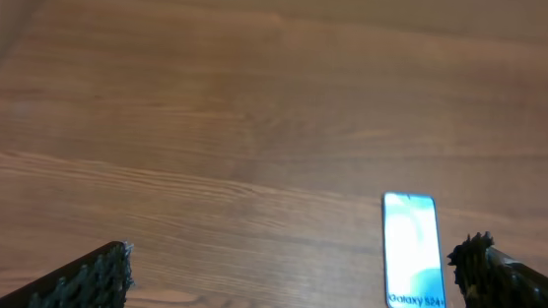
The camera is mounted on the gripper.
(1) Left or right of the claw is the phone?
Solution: Right
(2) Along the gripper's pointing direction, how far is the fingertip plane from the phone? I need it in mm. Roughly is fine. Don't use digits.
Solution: Two hundred forty millimetres
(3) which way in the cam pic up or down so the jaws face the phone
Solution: Down
